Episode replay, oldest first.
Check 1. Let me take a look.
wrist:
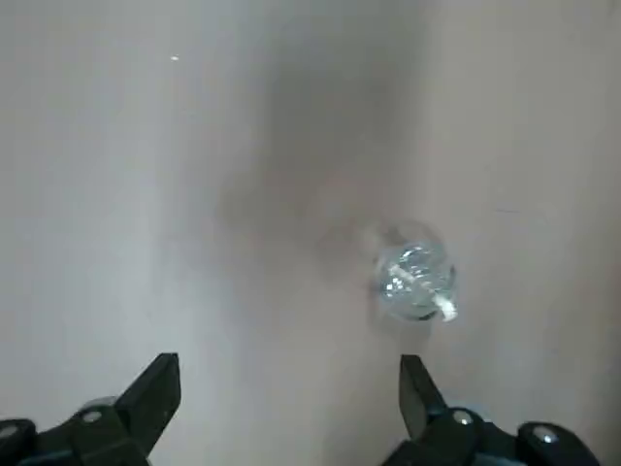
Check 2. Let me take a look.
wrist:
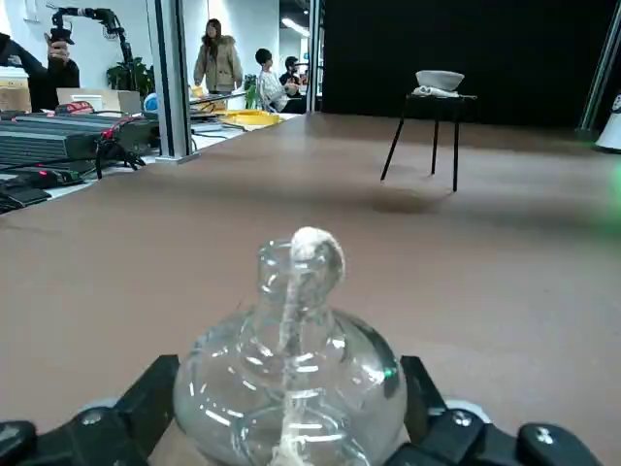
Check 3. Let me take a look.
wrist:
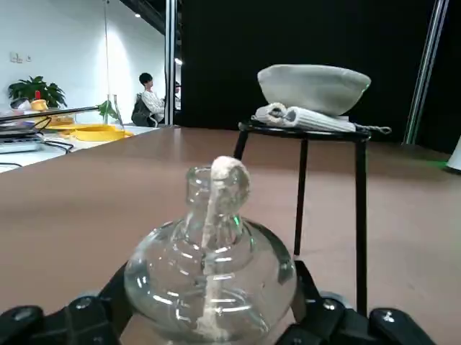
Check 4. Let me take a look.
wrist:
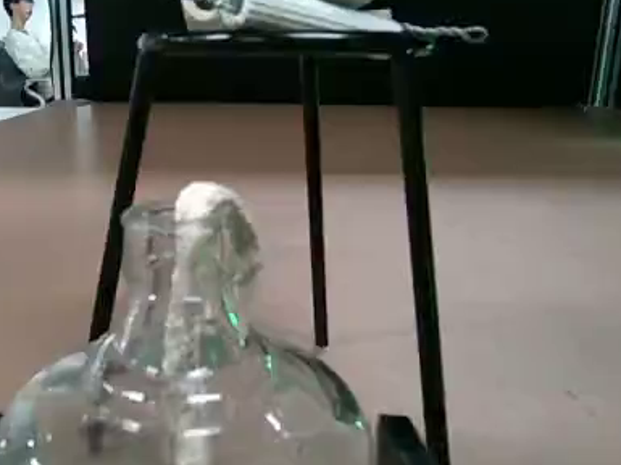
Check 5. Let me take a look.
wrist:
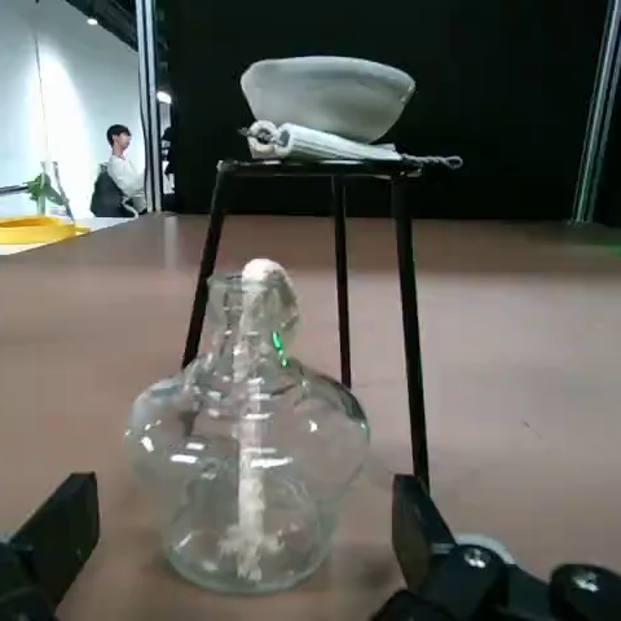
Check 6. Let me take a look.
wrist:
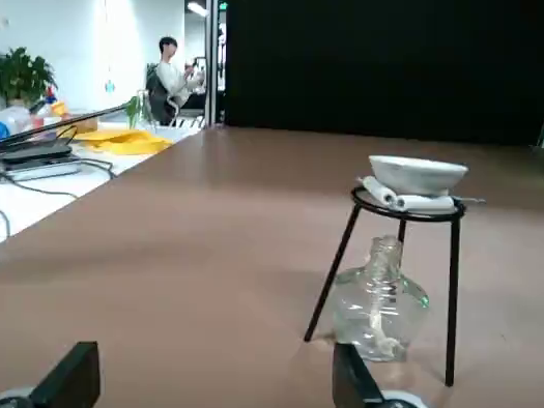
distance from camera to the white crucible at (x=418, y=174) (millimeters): 264
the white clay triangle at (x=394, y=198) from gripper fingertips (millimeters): 172
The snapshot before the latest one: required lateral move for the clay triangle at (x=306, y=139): right
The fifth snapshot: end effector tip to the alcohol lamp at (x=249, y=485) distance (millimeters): 20
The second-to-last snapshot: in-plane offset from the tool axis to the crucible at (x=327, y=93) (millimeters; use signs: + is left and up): -25, 123
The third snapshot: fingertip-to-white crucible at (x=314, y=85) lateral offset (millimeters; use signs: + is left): -51
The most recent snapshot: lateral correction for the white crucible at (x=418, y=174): right
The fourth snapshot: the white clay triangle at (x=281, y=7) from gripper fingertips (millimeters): 101
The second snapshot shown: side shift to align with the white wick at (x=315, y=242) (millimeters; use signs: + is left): -10
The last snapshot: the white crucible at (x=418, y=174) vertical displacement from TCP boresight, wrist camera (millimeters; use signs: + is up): 65
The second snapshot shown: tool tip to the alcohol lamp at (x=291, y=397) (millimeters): 52
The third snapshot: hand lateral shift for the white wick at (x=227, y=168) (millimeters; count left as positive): -7
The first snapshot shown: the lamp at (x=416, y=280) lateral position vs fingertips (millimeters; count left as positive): -109
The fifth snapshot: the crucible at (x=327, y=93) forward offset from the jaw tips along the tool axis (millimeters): 28
